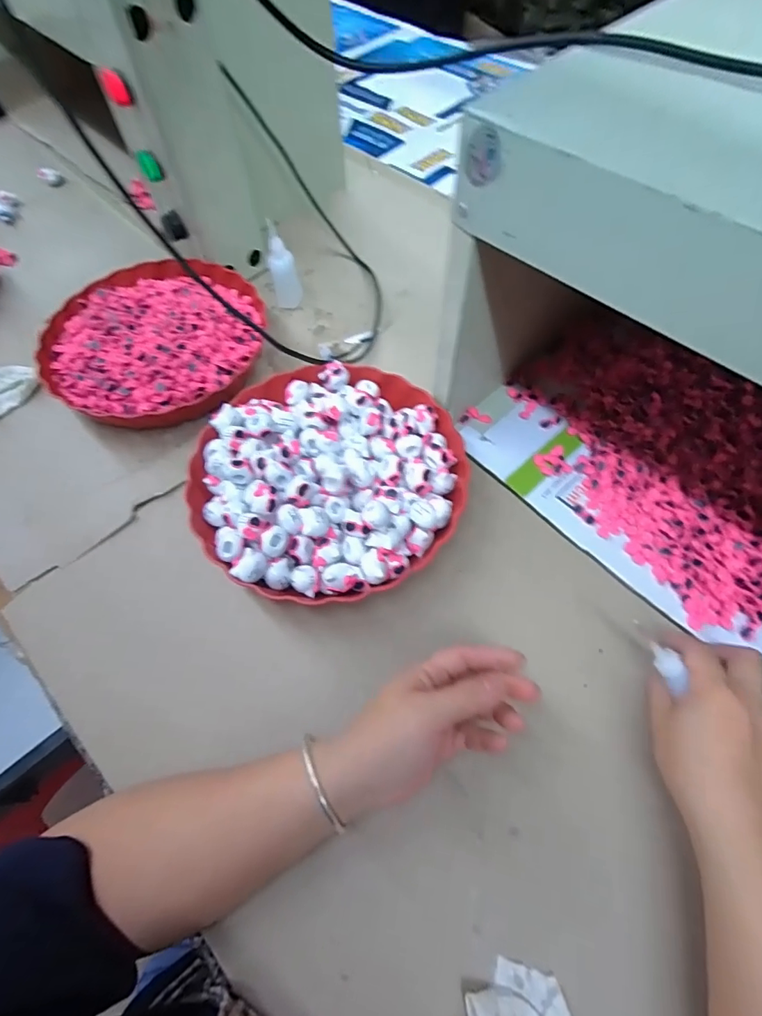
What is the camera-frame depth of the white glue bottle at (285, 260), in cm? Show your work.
Edge pixels: (269, 221), (292, 310)
True size across the line of sight ≈ 11.2 cm
Apparent size = √((292 - 269)² + (310 - 221)²) = 92 px
Focal length ≈ 470 px
Depth = focal length × true size / apparent size = 470 × 11.2 / 92 = 57.2 cm
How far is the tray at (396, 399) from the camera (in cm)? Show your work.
Edge pixels: (184, 487), (468, 487)
True size across the line of sight ≈ 25.7 cm
Apparent size = 468 - 184 = 284 px
Depth = focal length × true size / apparent size = 470 × 25.7 / 284 = 42.5 cm
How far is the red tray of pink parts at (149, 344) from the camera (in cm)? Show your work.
Edge pixels: (38, 344), (261, 344)
True size across the line of sight ≈ 25.2 cm
Apparent size = 261 - 38 = 223 px
Depth = focal length × true size / apparent size = 470 × 25.2 / 223 = 53.1 cm
